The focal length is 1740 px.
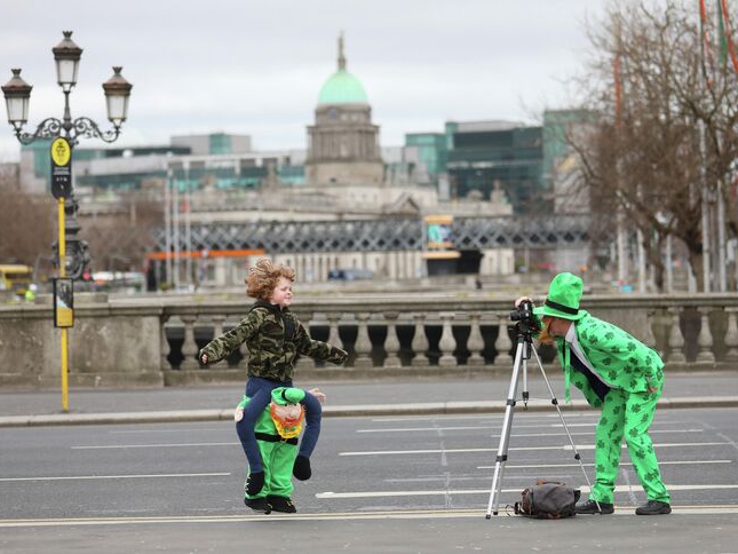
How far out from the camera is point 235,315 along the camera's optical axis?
25.0 meters

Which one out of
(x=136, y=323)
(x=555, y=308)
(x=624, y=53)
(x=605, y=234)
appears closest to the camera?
(x=555, y=308)

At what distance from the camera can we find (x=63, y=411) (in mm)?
21377

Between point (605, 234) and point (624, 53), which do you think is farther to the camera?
point (605, 234)

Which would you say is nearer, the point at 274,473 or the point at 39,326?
the point at 274,473

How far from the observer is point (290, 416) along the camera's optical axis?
1087 centimetres

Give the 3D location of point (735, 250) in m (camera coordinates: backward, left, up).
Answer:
(-64.34, -13.57, 1.00)

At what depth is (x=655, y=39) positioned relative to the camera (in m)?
44.3

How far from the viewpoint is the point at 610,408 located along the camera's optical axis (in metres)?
10.8

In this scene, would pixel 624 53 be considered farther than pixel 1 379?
Yes

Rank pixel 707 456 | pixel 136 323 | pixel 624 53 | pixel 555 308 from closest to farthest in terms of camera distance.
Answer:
1. pixel 555 308
2. pixel 707 456
3. pixel 136 323
4. pixel 624 53

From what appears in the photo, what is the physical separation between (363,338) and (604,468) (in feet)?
47.3

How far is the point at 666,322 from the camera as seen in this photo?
88.4 feet

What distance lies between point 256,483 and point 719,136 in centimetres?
3482

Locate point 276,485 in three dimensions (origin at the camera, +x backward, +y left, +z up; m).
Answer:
(-11.23, 0.60, -1.35)

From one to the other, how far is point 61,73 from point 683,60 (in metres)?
23.4

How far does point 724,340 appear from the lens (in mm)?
25452

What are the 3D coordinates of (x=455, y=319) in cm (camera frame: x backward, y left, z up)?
(-2706, -135, -67)

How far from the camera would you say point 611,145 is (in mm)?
47234

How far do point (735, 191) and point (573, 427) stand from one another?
109 ft

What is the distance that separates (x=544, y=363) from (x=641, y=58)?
19.3m

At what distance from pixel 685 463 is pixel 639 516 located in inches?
152

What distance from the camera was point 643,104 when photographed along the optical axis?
45164 millimetres
